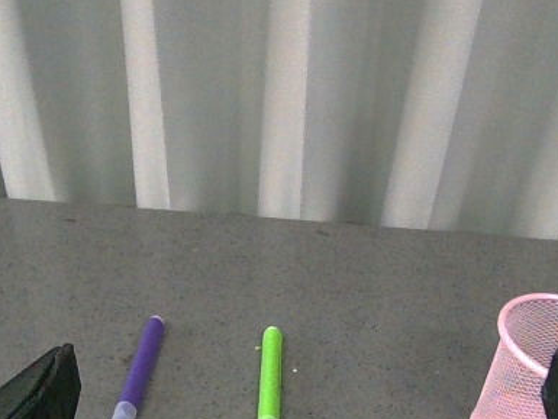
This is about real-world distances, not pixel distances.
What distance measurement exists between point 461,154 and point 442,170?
25 millimetres

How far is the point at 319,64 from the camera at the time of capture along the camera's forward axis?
583 millimetres

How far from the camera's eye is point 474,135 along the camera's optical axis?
623 millimetres

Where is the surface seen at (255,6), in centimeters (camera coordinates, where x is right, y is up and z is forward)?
(-2.4, 20.0, 58.5)

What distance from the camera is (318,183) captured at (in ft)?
2.15

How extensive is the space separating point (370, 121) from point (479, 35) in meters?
0.14

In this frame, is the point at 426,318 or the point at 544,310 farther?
the point at 426,318

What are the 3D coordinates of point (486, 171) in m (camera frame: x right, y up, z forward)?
(0.233, 0.042, 0.666)

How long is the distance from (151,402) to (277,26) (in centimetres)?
36.9

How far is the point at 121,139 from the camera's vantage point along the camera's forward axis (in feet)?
2.18

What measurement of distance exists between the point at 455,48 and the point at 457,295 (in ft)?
0.77

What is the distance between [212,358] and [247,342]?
35 mm

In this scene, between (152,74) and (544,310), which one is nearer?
(544,310)

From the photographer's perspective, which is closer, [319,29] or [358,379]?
[358,379]

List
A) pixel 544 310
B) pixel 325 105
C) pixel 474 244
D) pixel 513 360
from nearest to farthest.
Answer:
pixel 513 360 → pixel 544 310 → pixel 325 105 → pixel 474 244

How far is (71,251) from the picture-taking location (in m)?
0.58

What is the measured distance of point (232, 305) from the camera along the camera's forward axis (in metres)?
0.52

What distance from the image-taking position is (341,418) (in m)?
0.41

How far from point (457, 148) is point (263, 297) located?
265mm

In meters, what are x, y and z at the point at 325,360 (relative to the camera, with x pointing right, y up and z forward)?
(0.038, -0.123, 0.467)

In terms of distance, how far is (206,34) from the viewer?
23.60 inches

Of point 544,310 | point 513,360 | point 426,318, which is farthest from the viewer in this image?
point 426,318

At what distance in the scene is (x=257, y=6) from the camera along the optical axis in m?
0.58
